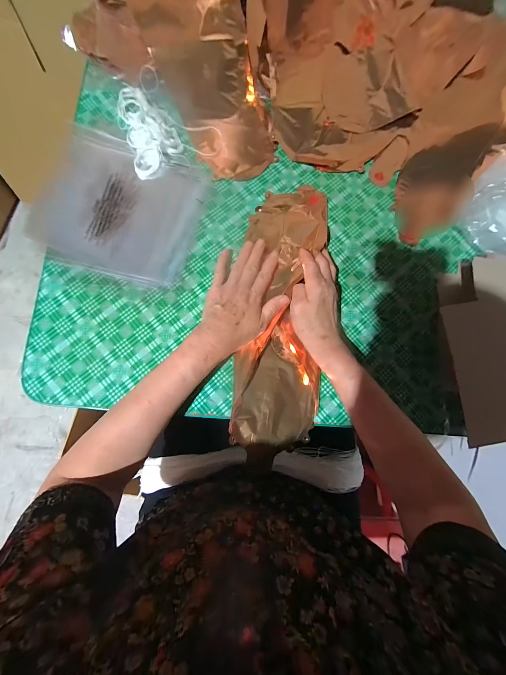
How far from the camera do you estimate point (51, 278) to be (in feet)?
1.22

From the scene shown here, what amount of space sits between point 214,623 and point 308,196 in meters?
0.50

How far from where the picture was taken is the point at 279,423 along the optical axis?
14.56 inches

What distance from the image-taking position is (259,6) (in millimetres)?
403

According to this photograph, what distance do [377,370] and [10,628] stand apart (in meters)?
0.44

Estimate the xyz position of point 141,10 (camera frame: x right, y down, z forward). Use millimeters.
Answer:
(-170, -498, 387)

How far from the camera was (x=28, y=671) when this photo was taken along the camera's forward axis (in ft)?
0.47

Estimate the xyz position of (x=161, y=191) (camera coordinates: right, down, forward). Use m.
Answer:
(-0.146, -0.233, 0.403)

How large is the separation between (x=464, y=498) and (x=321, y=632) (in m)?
0.21

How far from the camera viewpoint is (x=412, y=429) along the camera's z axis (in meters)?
0.31

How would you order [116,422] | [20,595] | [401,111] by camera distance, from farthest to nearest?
1. [401,111]
2. [116,422]
3. [20,595]

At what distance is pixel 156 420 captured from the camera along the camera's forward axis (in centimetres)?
30.8

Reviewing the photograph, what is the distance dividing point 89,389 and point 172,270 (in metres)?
0.21

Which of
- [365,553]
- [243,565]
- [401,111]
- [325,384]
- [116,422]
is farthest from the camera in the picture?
[401,111]

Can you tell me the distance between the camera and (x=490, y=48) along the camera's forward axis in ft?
1.51

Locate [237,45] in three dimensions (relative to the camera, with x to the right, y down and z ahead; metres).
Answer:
(-0.025, -0.471, 0.409)

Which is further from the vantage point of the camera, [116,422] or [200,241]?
[200,241]

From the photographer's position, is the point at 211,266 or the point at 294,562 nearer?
the point at 294,562

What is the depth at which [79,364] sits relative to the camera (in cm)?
36.1

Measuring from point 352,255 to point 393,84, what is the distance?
0.998 feet

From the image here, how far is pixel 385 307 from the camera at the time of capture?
0.41 m

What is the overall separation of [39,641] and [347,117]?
708 millimetres

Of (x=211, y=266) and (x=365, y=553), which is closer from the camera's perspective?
(x=365, y=553)
